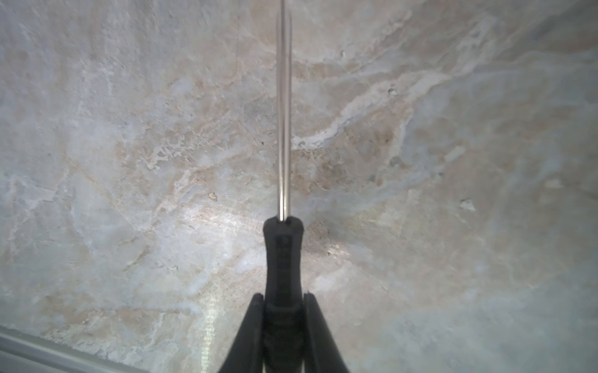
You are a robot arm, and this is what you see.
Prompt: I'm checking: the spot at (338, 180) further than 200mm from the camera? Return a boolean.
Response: false

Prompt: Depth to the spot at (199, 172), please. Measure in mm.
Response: 136

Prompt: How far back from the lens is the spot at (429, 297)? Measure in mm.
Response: 132

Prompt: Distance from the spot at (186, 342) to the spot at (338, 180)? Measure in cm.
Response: 16.3

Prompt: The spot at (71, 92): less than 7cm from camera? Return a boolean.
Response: false

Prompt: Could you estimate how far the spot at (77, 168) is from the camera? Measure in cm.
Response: 14.7

